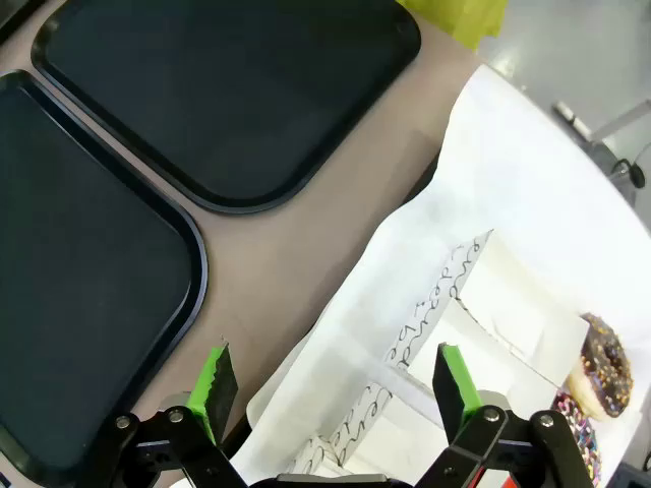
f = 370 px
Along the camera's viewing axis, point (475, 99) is 7.2 in out.
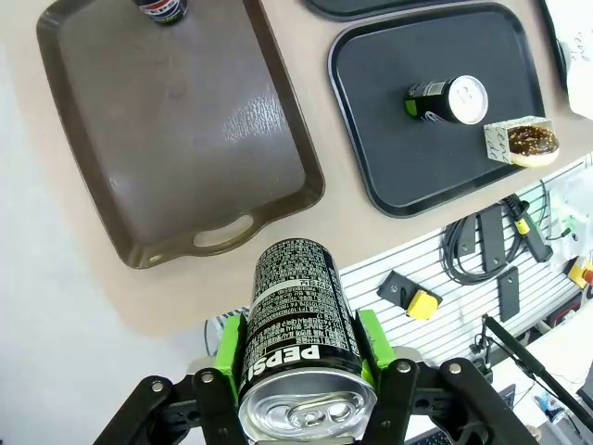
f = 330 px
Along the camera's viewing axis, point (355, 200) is 17.5 in out.
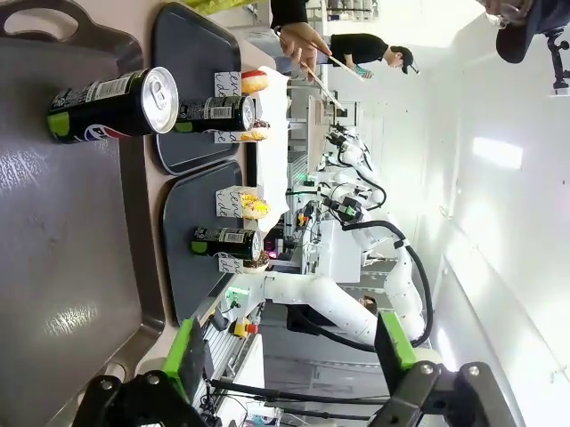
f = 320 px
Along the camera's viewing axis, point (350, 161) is 117.9 in out.
